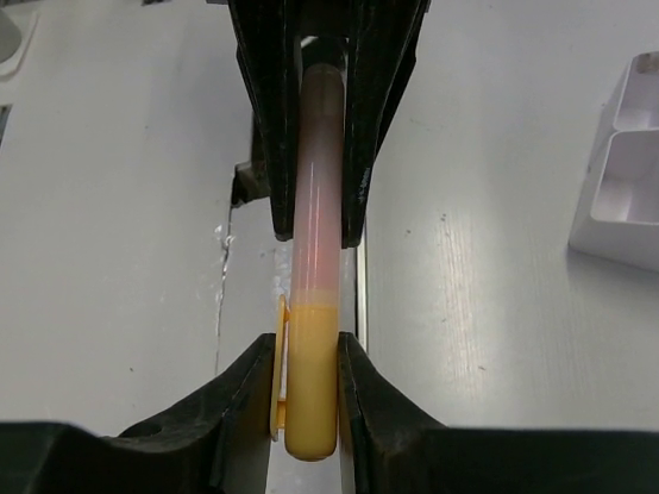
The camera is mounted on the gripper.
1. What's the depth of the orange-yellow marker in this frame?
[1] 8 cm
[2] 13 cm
[2]
